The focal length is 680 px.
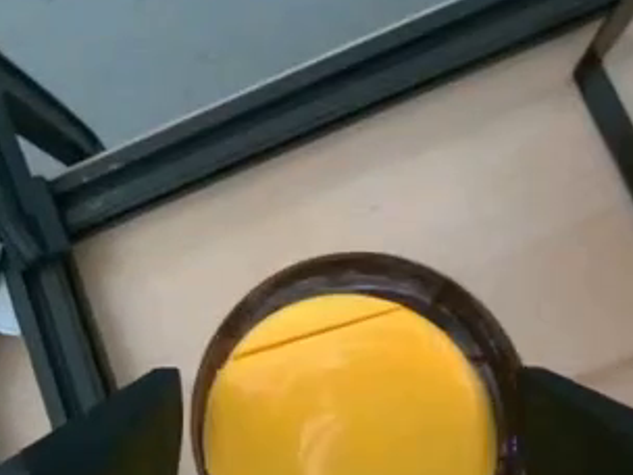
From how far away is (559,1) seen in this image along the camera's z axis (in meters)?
0.237

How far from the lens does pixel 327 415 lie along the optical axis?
0.098 m

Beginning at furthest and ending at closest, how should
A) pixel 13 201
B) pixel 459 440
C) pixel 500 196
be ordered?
1. pixel 500 196
2. pixel 13 201
3. pixel 459 440

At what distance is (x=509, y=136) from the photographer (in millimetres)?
245

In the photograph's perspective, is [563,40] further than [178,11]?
No

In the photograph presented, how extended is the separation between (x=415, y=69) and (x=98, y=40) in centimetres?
104.7

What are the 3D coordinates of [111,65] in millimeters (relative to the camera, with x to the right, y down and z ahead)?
(-350, -290, 1152)

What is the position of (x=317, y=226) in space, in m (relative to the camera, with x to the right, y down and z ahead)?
(0.000, -0.004, 0.246)

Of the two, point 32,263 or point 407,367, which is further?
point 32,263

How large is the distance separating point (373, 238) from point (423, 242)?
0.058 feet

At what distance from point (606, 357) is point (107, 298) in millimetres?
178

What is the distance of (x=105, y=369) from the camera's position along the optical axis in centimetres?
23.7

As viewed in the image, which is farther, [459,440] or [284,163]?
[284,163]

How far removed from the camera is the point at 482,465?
0.311ft

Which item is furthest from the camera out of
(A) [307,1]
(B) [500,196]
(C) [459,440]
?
(A) [307,1]

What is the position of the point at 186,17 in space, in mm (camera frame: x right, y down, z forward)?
(-221, -369, 1155)

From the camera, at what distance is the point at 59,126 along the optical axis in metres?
0.262

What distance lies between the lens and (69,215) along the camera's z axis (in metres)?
0.246

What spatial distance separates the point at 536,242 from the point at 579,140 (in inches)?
1.55

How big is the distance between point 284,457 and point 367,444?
0.041 ft

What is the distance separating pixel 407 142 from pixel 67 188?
125 millimetres

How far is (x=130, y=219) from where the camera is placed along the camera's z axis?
0.255 metres

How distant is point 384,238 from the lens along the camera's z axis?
241mm
